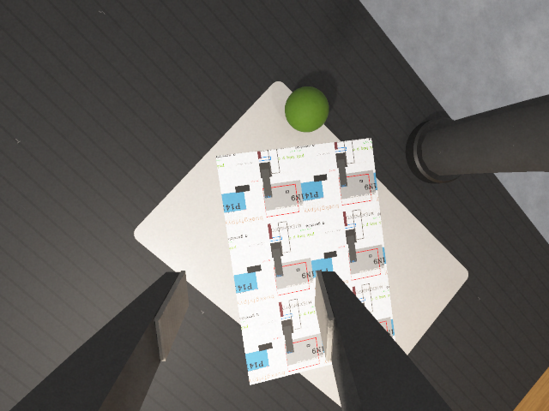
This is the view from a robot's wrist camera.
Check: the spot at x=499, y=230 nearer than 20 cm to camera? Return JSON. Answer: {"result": false}
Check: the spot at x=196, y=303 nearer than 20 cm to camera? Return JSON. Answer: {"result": false}
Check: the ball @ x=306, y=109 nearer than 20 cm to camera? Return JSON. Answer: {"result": false}
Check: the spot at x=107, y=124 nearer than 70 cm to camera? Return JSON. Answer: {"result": true}
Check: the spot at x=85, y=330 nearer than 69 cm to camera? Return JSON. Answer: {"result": true}
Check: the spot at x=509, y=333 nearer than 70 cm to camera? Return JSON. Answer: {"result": true}
